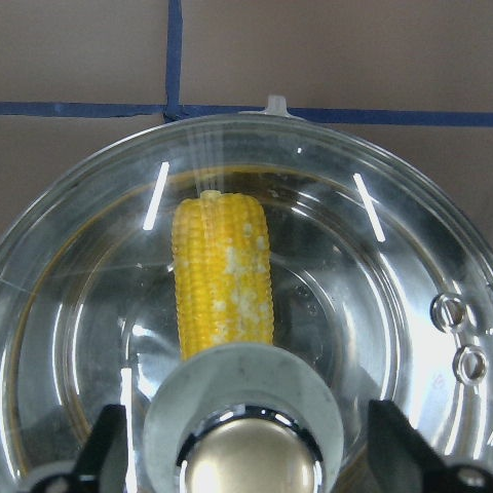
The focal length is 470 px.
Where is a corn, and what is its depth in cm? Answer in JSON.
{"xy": [221, 245], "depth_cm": 23.5}
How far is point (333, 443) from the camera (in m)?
0.16
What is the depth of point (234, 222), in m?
0.24
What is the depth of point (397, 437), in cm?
12.6
